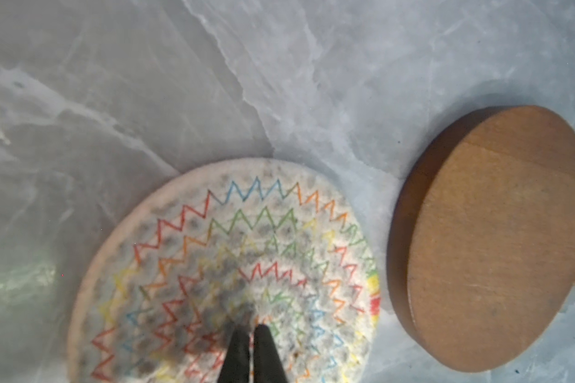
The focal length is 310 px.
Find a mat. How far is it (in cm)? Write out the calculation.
Location: (223, 259)
Opposite edges: (72, 311), (381, 293)
Apparent size = √((381 − 72)² + (311 − 293)²) = 310 px
Physical size ≈ 10.1 cm
Depth = focal length × physical size / apparent size = 310 × 10.1 / 310 = 10.1 cm
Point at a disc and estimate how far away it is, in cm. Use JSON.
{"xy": [490, 240], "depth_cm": 12.6}
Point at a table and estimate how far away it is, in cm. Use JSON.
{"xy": [108, 40], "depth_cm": 8.3}
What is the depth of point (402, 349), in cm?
13.5
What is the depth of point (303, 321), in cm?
10.5
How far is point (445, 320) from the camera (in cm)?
12.4
